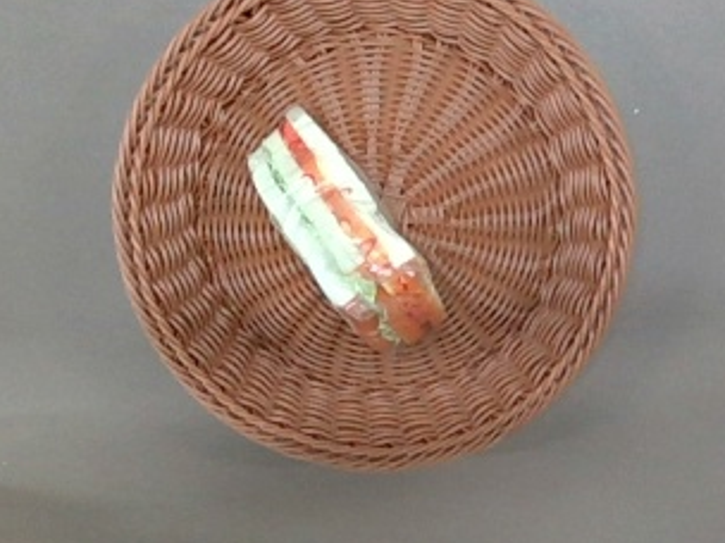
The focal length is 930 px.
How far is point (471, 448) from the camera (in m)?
0.547
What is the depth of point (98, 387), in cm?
59.7
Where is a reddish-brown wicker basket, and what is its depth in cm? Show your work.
Position in the image: (475, 117)
Endpoints: (190, 24), (557, 391)
Size in the image = √((557 - 190)² + (391 - 24)²) = 519 px
Actual size ≈ 28.9 cm
Distance = focal length × actual size / size in the image = 930 × 28.9 / 519 = 51.8 cm
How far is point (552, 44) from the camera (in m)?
0.500
